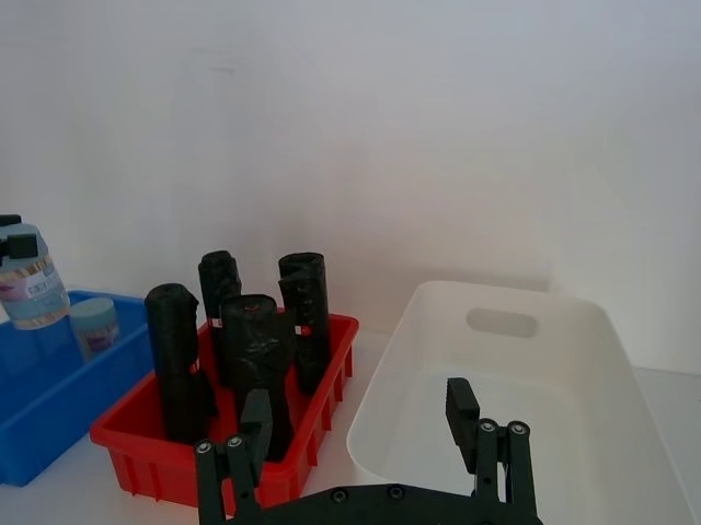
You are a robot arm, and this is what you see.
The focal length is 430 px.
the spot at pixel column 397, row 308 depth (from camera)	605 millimetres.
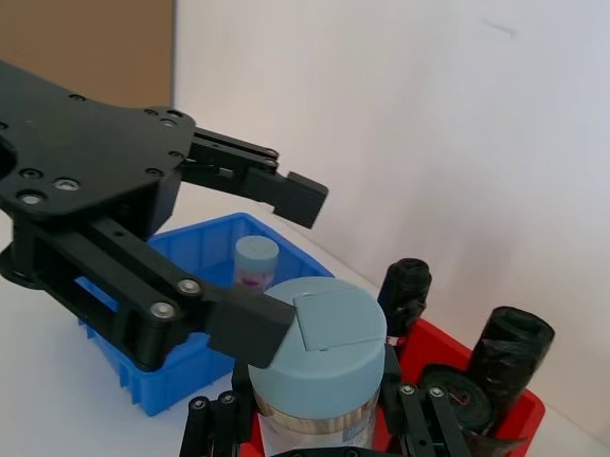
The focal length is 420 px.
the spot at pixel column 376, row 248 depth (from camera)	584 millimetres.
